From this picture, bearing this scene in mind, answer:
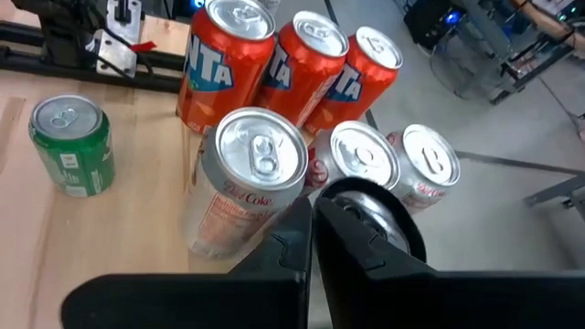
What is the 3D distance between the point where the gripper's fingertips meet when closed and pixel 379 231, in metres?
0.030

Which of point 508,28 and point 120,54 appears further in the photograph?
point 508,28

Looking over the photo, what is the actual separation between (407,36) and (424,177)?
10.675ft

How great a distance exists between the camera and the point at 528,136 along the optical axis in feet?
9.414

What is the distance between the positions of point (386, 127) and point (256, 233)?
1.993 meters

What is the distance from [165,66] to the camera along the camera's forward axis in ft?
1.611

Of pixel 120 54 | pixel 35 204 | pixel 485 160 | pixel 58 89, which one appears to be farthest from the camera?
pixel 485 160

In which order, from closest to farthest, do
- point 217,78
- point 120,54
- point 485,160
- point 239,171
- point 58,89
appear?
point 239,171 < point 217,78 < point 58,89 < point 120,54 < point 485,160

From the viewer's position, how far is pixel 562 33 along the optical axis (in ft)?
7.387

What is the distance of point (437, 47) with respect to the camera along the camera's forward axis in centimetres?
301.4

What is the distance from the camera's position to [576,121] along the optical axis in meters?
3.537

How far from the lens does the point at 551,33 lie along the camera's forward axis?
2.258 m

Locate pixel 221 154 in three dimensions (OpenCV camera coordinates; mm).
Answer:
(-35, -3, 153)

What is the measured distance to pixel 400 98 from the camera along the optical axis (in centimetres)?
231.5

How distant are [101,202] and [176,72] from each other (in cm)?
24.7

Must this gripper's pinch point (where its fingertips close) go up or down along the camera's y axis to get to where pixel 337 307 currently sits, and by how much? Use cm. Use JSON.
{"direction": "down", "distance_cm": 2.0}

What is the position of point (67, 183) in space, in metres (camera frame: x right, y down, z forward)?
(-0.240, 0.023, 0.316)

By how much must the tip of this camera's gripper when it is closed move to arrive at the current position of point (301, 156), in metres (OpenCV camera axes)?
(-0.004, -0.021, 0.064)

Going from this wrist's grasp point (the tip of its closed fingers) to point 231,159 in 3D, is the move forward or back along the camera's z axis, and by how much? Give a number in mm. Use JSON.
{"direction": "forward", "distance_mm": 44}

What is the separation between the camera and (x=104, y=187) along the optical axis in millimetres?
359

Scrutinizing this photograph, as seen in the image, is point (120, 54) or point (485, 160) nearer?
point (120, 54)

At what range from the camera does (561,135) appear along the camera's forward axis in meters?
3.206

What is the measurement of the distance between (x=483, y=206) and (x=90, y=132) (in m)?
2.324

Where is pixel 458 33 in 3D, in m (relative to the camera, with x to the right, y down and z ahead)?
(1.682, -1.283, 2.948)

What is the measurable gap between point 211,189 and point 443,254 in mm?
1816

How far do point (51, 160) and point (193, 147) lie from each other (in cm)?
18.9
